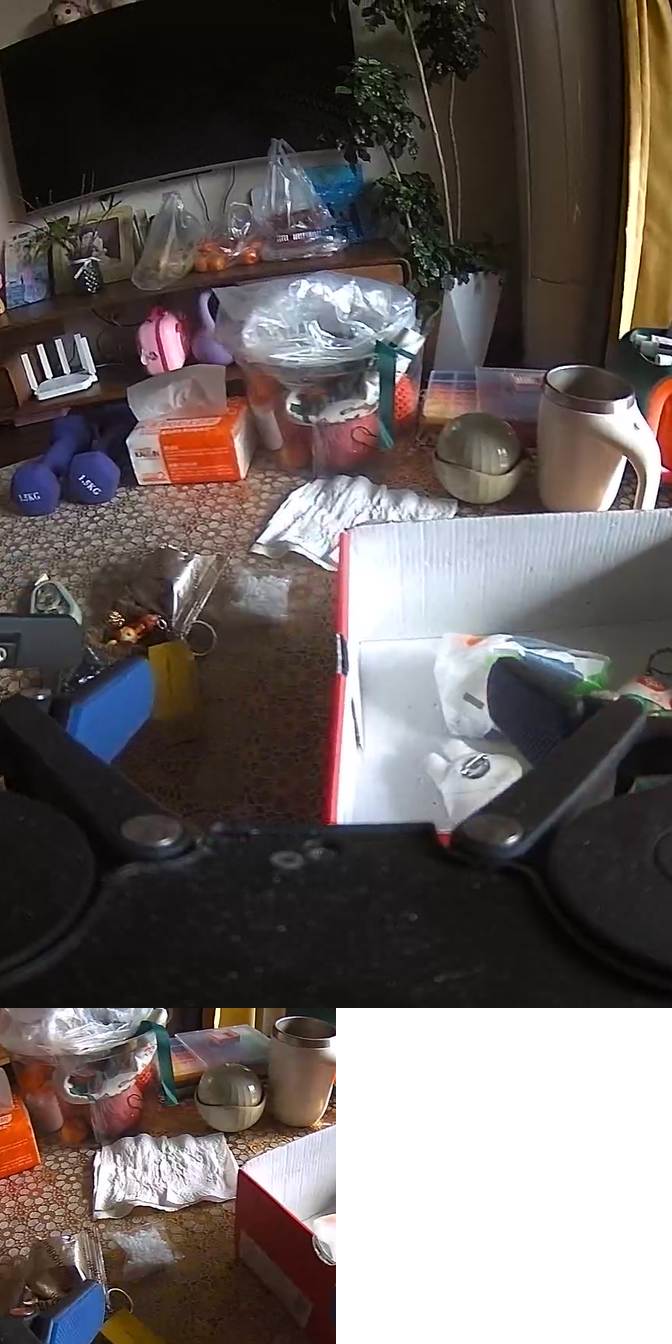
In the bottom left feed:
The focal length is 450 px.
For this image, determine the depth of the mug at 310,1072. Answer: about 21.6in
